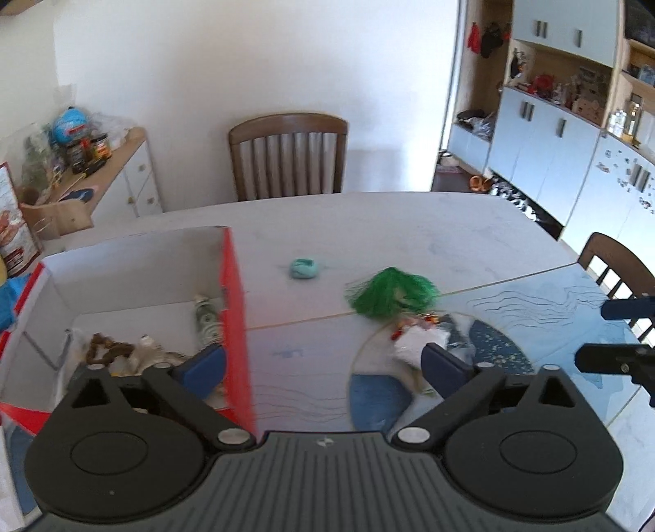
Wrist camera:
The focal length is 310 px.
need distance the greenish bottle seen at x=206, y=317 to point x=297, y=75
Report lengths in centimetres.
102.4
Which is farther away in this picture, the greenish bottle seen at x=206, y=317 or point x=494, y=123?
point x=494, y=123
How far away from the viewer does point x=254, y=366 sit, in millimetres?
324
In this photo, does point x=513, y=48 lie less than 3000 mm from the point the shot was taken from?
yes
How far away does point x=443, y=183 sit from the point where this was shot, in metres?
2.512
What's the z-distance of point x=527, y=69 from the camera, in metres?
1.778
